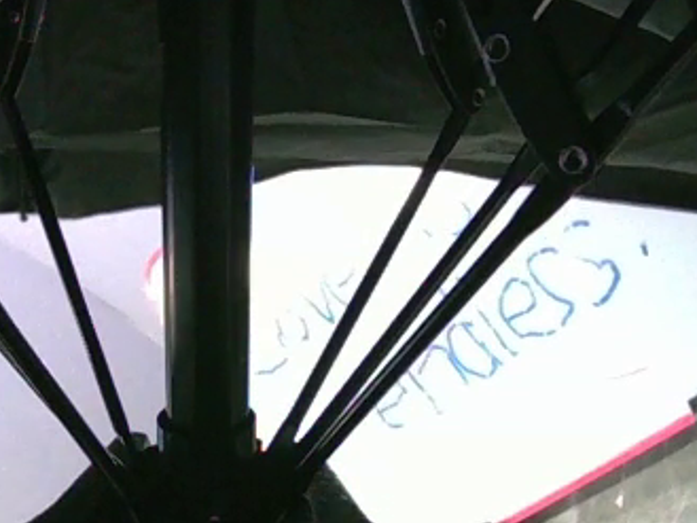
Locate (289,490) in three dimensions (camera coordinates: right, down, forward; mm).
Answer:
(-8, 30, 119)

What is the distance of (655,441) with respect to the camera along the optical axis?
513mm

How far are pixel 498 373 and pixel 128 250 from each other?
46.8 cm

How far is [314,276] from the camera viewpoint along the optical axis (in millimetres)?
618

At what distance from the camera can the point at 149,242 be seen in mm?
888

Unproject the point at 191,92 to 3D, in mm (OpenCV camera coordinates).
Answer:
(-19, -20, 109)

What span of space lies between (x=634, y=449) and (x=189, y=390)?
0.45 m

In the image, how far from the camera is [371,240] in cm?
59.3

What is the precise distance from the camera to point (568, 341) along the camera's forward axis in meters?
0.53

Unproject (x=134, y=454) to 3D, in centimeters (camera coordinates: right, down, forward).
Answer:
(-2.9, 2.6, 11.9)

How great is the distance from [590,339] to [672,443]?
0.08 m

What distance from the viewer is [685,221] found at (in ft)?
1.63

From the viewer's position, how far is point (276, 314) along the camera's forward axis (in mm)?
638

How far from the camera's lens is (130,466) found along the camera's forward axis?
0.388 ft

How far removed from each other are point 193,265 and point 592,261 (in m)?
0.44

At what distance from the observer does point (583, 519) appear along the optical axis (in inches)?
21.77

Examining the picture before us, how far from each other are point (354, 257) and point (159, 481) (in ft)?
1.59
